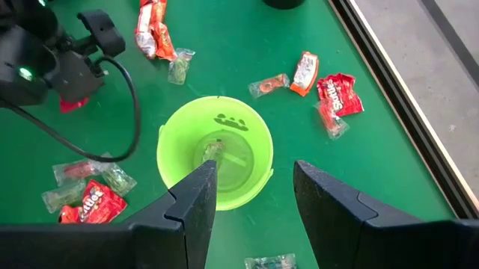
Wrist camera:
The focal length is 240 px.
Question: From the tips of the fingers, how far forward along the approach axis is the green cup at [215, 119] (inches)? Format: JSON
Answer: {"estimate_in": 10.4}

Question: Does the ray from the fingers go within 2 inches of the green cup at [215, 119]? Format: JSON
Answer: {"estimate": false}

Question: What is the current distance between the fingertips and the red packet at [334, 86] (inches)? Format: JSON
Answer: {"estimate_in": 14.8}

